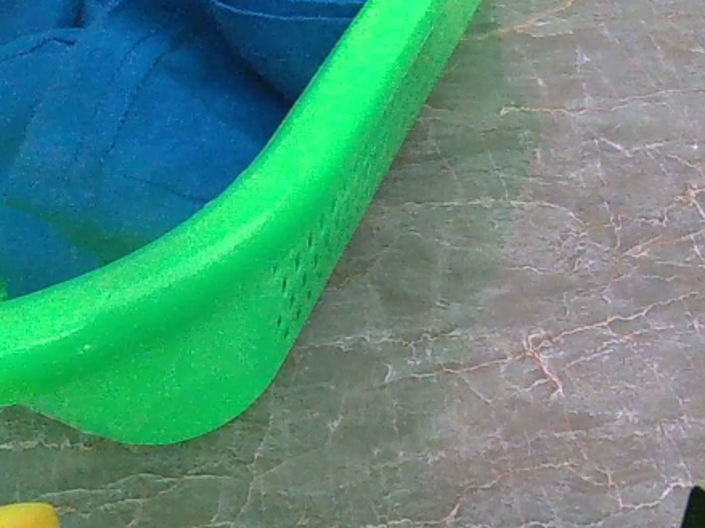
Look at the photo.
The point at 23,34 is it farther from camera than the point at 527,31? (yes/no)
No
How far from the point at 424,106 is the point at 498,405? Tell me briefly.
Roughly 14 cm.
Where in the image do you see a green basket, and how far from the camera (in cm)? Answer not visible if you can't see it.
321,252, 19 cm
